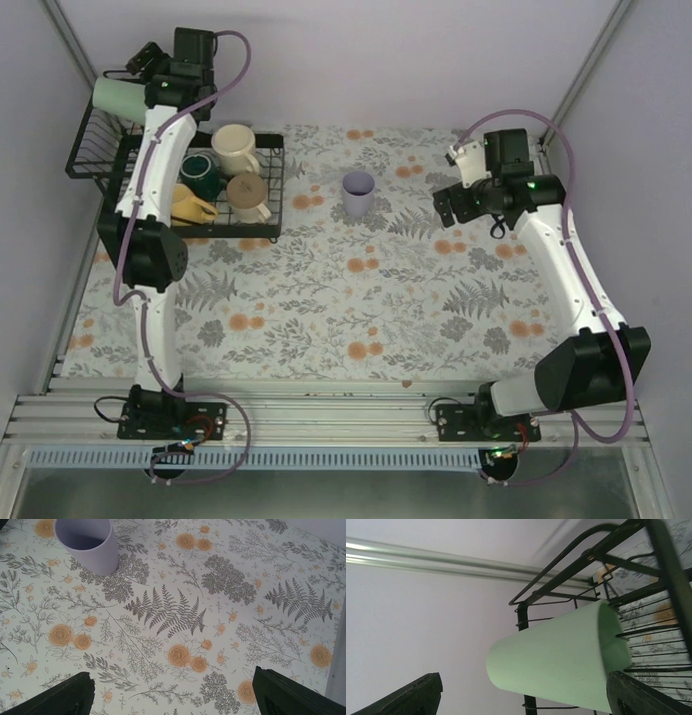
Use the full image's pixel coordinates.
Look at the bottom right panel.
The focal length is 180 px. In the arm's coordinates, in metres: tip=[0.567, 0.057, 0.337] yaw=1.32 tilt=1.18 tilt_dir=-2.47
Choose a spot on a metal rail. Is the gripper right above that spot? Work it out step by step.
Metal rail: at (447, 558)
Where the gripper would land: (583, 673)
Error right in the picture ≈ -0.241 m
Error up in the picture ≈ 0.180 m
Picture right, in the arm's axes = (cos(yaw), sin(yaw)) = (cos(1.32), sin(1.32)) = (0.248, 0.969)
Picture up, in the arm's axes = (-sin(yaw), cos(yaw)) = (-0.969, 0.248)
Move = error right × picture right + error up × picture up = -0.241 × (0.248, 0.969) + 0.180 × (-0.969, 0.248) = (-0.234, -0.189) m
Target = tip + move = (0.567, 0.057) + (-0.234, -0.189) = (0.333, -0.132) m
Length of the move = √((-0.234)² + (-0.189)²) = 0.301 m
Lined up (within 0.02 m)? 0.301 ≥ 0.02, so no
